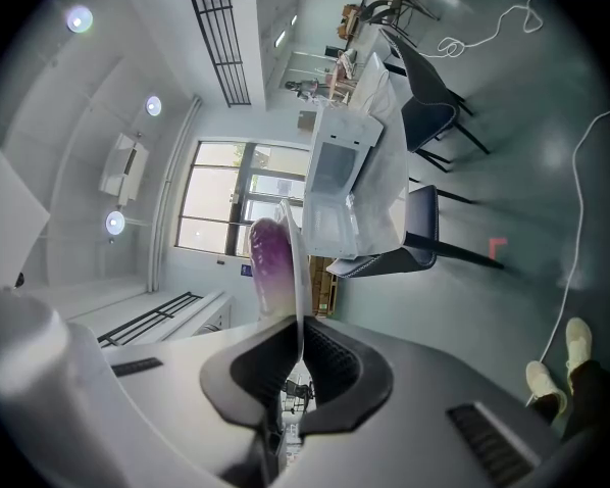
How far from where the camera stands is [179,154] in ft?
11.11

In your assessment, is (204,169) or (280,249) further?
(204,169)

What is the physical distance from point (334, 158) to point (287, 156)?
13.725 ft

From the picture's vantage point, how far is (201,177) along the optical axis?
153.43 inches

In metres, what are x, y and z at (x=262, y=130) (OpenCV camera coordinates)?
(-1.208, -3.247, 3.743)

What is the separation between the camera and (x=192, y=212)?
3.90 metres

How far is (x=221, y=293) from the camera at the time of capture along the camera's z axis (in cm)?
378.8

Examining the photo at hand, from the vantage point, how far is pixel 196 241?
3.90 meters

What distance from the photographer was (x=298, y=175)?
4.21m

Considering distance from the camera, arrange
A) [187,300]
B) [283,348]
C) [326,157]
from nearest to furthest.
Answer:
[283,348] < [326,157] < [187,300]

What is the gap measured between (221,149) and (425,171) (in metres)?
5.11

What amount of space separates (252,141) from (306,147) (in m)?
1.58

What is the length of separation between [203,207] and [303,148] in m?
3.37

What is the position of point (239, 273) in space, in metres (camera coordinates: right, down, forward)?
(-1.763, 0.779, 3.916)

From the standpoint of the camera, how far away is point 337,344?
2.80 inches

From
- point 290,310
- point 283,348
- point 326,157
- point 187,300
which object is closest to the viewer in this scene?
point 283,348

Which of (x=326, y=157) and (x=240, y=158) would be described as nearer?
(x=326, y=157)

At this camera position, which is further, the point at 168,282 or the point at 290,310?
the point at 168,282

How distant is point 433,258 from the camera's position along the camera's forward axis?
0.54m

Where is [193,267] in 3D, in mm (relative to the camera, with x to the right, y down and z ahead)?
(-3134, 672, 3761)

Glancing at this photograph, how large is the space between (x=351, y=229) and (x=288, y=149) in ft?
14.61

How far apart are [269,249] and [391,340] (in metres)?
0.10

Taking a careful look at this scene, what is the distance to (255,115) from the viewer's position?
12.051ft
